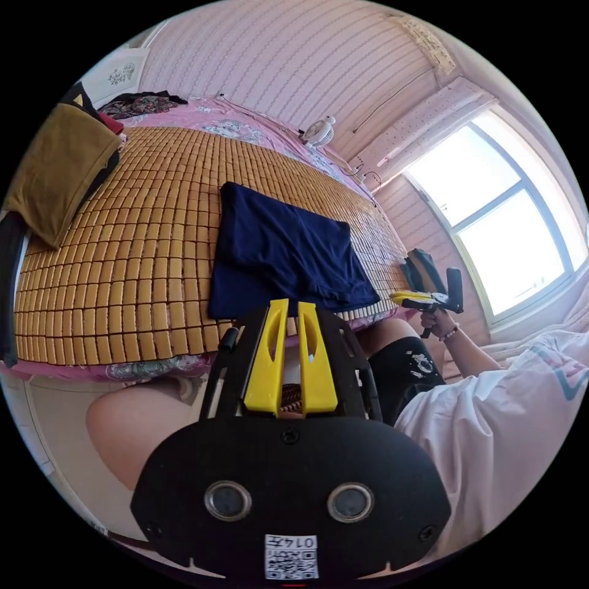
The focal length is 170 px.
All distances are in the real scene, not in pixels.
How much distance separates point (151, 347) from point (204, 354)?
7.8cm

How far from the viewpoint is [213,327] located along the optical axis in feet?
0.78

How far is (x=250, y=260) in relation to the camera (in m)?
0.31

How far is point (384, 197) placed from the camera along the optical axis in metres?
1.59

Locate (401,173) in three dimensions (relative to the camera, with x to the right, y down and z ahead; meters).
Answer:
(1.129, -1.379, 1.367)

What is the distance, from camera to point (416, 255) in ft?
2.52

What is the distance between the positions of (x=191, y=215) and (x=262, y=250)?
0.16 metres

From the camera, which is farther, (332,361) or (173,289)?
(173,289)

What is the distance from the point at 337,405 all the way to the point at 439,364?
1.95 m

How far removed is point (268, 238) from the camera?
0.36 meters

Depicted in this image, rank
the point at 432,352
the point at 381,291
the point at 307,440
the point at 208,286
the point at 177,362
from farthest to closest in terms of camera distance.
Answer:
the point at 432,352 → the point at 381,291 → the point at 208,286 → the point at 177,362 → the point at 307,440

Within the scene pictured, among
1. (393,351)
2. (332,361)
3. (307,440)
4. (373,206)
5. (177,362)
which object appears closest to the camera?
(307,440)

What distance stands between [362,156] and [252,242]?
2286mm

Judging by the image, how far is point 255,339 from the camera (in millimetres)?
87

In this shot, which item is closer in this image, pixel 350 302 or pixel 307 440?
pixel 307 440

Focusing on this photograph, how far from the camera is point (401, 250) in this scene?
101.3 centimetres

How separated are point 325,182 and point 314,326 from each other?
91.6cm

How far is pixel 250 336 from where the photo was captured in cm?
8.8

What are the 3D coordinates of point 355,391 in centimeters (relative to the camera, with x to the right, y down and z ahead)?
(2.4, 3.8, 6.4)

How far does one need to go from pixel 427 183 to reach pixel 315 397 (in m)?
2.32

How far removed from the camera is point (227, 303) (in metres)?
0.26

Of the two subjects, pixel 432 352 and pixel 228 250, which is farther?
pixel 432 352

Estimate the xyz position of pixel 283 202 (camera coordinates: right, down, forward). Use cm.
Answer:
(-3.8, -27.5, 43.8)
